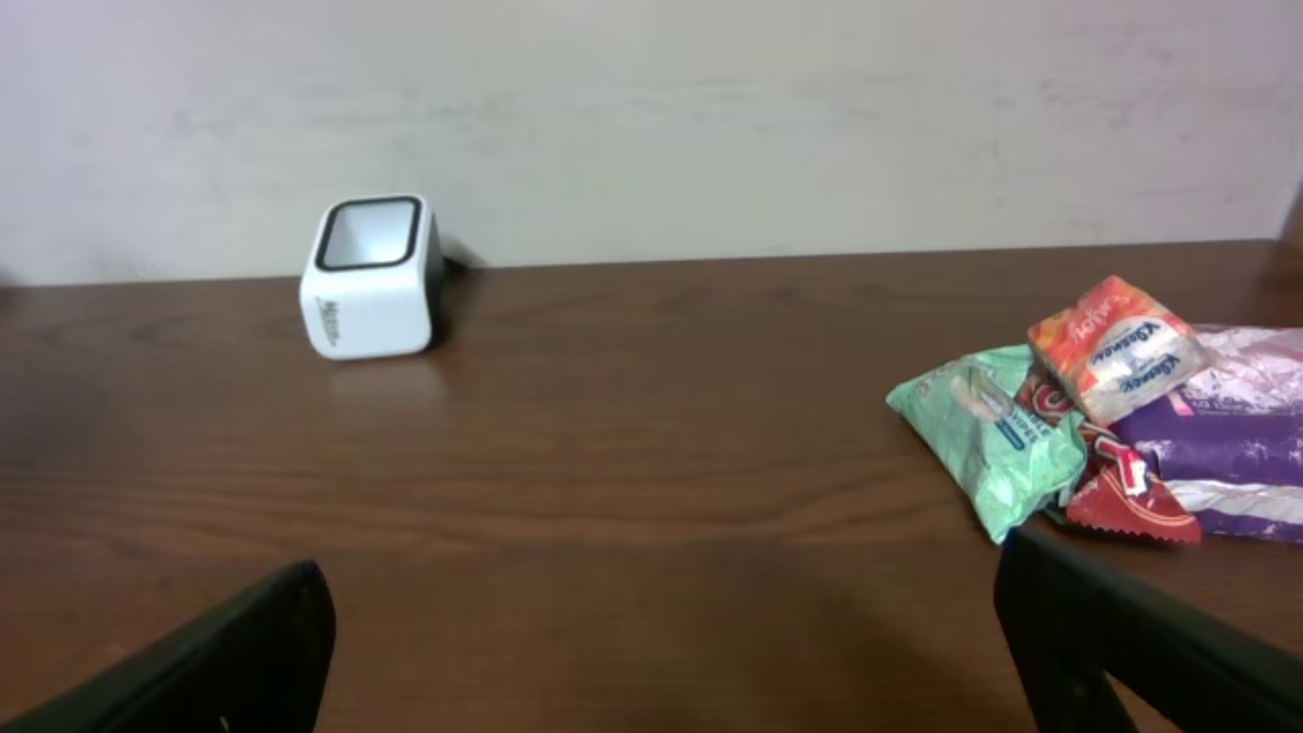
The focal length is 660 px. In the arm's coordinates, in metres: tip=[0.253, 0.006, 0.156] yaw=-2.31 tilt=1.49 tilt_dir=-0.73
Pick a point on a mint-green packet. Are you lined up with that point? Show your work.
Mint-green packet: pixel (994, 432)
Where the gripper would land if it went straight down: below the picture
Gap right in the picture ≈ 0.162 m
Gap up in the picture ≈ 0.196 m
Picture right, in the arm's axes = (cos(yaw), sin(yaw)) = (cos(-2.31), sin(-2.31)) = (-0.674, -0.739)
Picture up, in the arm's axes = (-sin(yaw), cos(yaw)) = (0.739, -0.674)
Move = gap right × picture right + gap up × picture up = 0.162 × (-0.674, -0.739) + 0.196 × (0.739, -0.674) = (0.036, -0.252) m
Target = tip + move = (0.253, 0.006) + (0.036, -0.252) = (0.289, -0.246) m
Length of the move = √(0.036² + (-0.252)²) = 0.255 m
Lined up (within 0.02 m)? 0.255 ≥ 0.02, so no
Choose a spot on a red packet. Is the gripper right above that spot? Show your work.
Red packet: pixel (1130, 499)
Where the gripper would land if it went straight down: below the picture
Gap right in the picture ≈ 0.203 m
Gap up in the picture ≈ 0.153 m
Picture right, in the arm's axes = (cos(yaw), sin(yaw)) = (cos(-2.31), sin(-2.31)) = (-0.674, -0.739)
Picture up, in the arm's axes = (-sin(yaw), cos(yaw)) = (0.739, -0.674)
Move = gap right × picture right + gap up × picture up = 0.203 × (-0.674, -0.739) + 0.153 × (0.739, -0.674) = (-0.024, -0.253) m
Target = tip + move = (0.253, 0.006) + (-0.024, -0.253) = (0.229, -0.247) m
Length of the move = √((-0.024)² + (-0.253)²) = 0.254 m
Lined up (within 0.02 m)? 0.254 ≥ 0.02, so no
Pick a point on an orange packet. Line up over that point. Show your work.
Orange packet: pixel (1110, 349)
Where the gripper would land if it went straight down: below the picture
Gap right in the picture ≈ 0.211 m
Gap up in the picture ≈ 0.205 m
Picture right, in the arm's axes = (cos(yaw), sin(yaw)) = (cos(-2.31), sin(-2.31)) = (-0.674, -0.739)
Picture up, in the arm's axes = (-sin(yaw), cos(yaw)) = (0.739, -0.674)
Move = gap right × picture right + gap up × picture up = 0.211 × (-0.674, -0.739) + 0.205 × (0.739, -0.674) = (0.009, -0.294) m
Target = tip + move = (0.253, 0.006) + (0.009, -0.294) = (0.262, -0.288) m
Length of the move = √(0.009² + (-0.294)²) = 0.294 m
Already lined up (within 0.02 m)? 0.294 ≥ 0.02, so no
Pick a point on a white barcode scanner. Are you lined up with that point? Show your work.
White barcode scanner: pixel (371, 275)
Where the gripper would land if it went straight down: below the picture
Gap right in the picture ≈ -0.201 m
Gap up in the picture ≈ 0.367 m
Picture right, in the arm's axes = (cos(yaw), sin(yaw)) = (cos(-2.31), sin(-2.31)) = (-0.674, -0.739)
Picture up, in the arm's axes = (-sin(yaw), cos(yaw)) = (0.739, -0.674)
Move = gap right × picture right + gap up × picture up = -0.201 × (-0.674, -0.739) + 0.367 × (0.739, -0.674) = (0.407, -0.099) m
Target = tip + move = (0.253, 0.006) + (0.407, -0.099) = (0.660, -0.093) m
Length of the move = √(0.407² + (-0.099)²) = 0.419 m
Lined up (within 0.02 m)? 0.419 ≥ 0.02, so no
